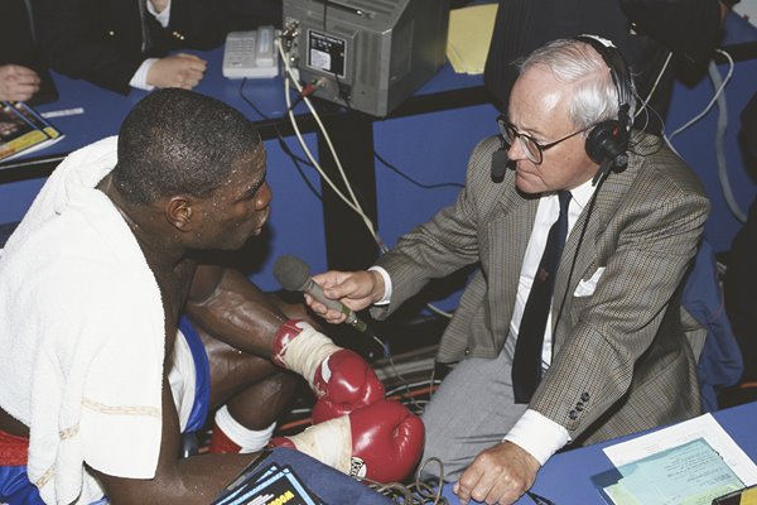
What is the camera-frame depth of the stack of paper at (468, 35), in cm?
264.5
